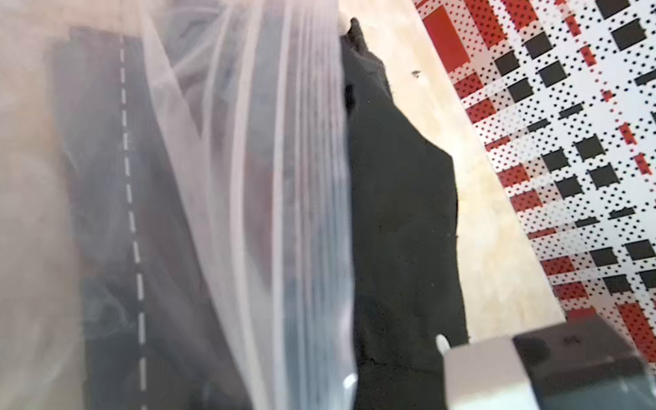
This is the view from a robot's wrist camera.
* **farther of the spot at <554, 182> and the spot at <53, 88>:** spot at <554, 182>
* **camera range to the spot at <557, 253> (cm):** 53
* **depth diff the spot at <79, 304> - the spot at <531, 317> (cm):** -24
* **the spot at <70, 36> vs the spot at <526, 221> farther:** spot at <526, 221>
